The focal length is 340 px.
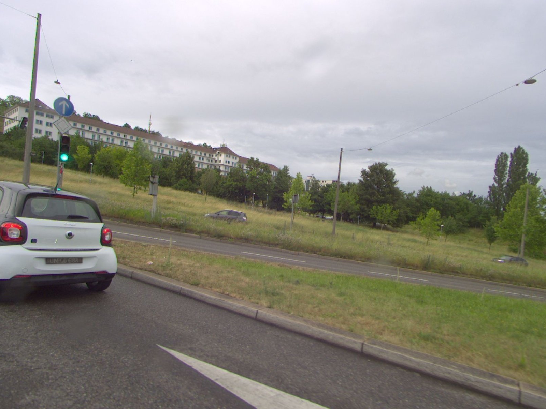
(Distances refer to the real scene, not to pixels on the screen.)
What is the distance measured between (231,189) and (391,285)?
71.4m

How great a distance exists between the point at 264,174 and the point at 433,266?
198ft

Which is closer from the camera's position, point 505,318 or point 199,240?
point 505,318

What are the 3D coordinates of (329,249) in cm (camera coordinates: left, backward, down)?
(-338, -1995, 259)

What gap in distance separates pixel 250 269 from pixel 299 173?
120 ft

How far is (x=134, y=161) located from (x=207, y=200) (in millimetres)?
23033

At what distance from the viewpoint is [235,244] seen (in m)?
18.8

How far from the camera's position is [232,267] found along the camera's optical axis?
9332mm

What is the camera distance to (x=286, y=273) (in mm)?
9775

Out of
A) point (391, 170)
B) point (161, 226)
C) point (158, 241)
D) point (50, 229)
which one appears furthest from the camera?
point (391, 170)

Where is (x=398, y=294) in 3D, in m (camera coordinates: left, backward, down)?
(-3.12, -8.33, 2.17)

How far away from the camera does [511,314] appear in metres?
8.06

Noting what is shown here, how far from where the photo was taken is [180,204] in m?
47.7

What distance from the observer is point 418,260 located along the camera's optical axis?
20.3 meters

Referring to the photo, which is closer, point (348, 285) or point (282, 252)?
point (348, 285)

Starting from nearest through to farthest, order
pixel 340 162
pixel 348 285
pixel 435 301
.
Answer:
pixel 435 301 < pixel 348 285 < pixel 340 162

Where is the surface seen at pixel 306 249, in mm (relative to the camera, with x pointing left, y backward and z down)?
(-1943, -19620, 2521)

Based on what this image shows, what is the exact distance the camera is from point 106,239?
200 inches

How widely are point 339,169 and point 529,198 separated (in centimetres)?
3037

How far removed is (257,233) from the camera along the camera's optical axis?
19813 millimetres

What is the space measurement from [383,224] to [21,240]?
69302mm

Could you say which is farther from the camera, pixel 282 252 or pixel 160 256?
pixel 282 252

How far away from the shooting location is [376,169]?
248ft
